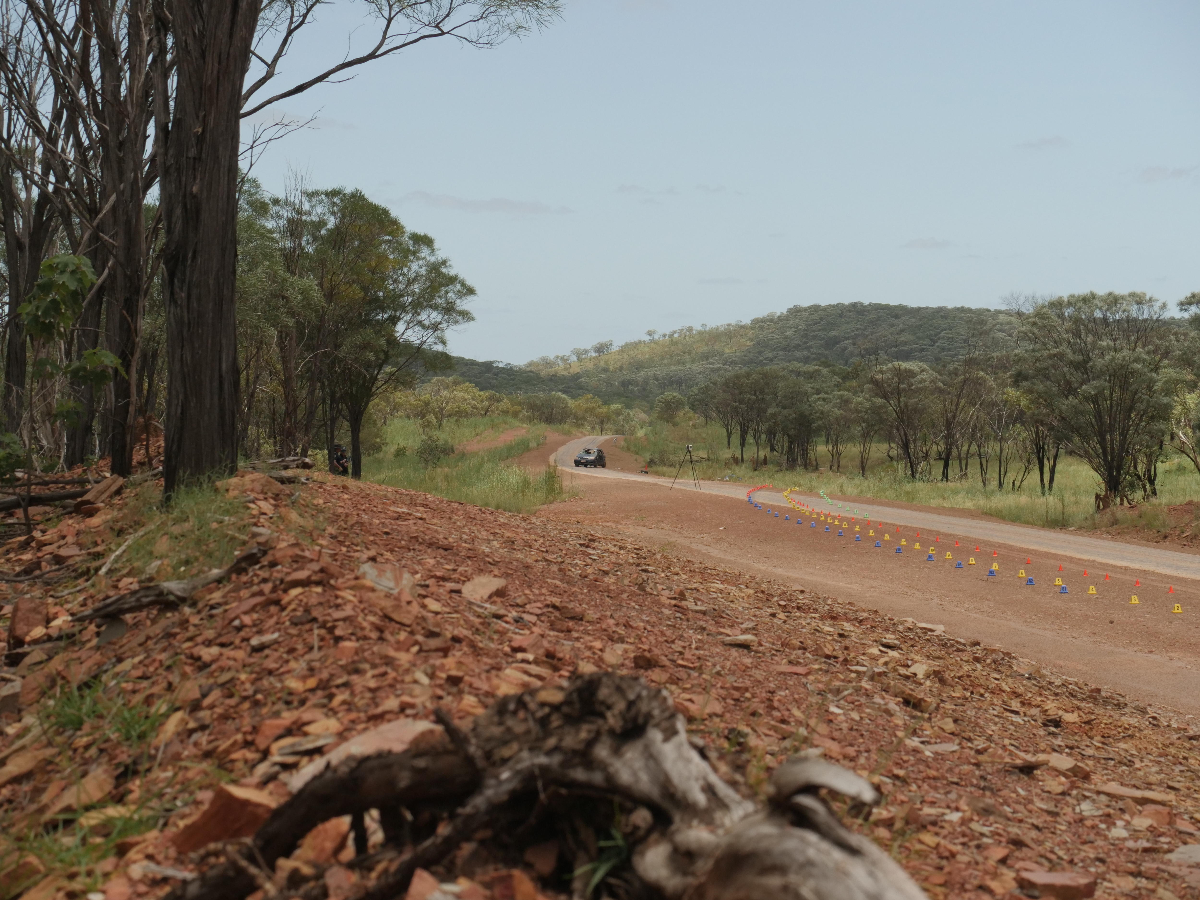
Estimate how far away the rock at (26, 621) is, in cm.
670.0
